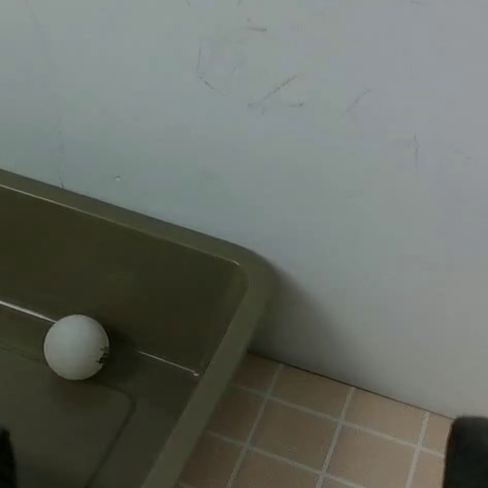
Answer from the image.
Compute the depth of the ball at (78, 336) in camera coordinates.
About 0.567 meters.
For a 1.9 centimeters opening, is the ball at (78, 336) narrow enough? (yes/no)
no
